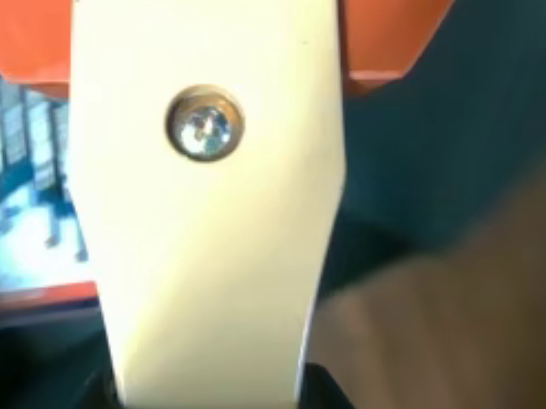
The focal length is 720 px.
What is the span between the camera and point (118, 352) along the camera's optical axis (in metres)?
0.081

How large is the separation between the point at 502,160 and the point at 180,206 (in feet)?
0.928

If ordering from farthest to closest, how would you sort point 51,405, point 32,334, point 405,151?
point 405,151
point 32,334
point 51,405

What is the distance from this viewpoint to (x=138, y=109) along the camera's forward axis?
3.10 inches

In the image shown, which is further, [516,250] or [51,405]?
[516,250]

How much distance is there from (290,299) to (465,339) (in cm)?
28.6

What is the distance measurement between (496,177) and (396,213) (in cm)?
5.0

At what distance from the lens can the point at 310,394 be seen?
3.29 inches

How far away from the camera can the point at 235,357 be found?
0.083 metres

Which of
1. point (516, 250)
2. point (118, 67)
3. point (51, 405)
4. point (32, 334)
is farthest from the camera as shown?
point (516, 250)

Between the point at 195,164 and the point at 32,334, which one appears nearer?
the point at 195,164

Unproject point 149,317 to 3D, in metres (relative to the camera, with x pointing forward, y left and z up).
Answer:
(0.081, 0.014, -0.013)

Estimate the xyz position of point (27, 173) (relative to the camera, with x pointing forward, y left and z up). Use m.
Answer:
(0.278, 0.098, 0.012)

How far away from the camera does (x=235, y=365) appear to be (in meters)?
0.083

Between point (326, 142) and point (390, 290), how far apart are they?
262mm

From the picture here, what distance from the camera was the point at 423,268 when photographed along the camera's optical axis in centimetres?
33.7

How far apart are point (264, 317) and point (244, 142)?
0.065ft

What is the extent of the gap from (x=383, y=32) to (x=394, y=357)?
27.5 centimetres

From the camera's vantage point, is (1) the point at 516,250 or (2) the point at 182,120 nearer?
(2) the point at 182,120

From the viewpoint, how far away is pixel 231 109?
0.081 metres

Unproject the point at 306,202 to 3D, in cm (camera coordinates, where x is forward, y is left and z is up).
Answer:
(8.1, -0.3, 0.0)

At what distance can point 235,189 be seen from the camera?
0.080m

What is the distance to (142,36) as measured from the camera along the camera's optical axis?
7.9cm
